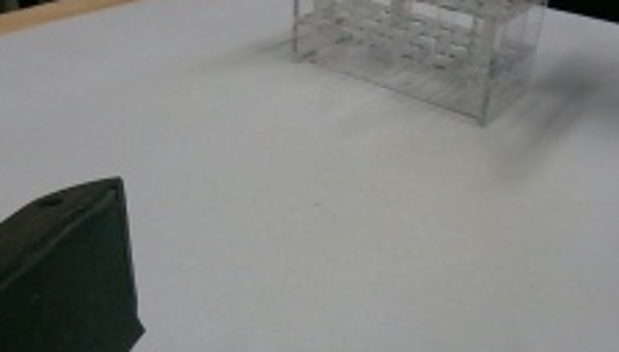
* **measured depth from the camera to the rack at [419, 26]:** 14.8 inches
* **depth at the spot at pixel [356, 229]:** 10.9 inches
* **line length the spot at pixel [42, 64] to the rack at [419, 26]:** 10.0 inches
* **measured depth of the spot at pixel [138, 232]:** 10.7 inches
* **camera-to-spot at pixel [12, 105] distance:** 14.5 inches
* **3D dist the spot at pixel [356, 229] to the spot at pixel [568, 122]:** 7.5 inches
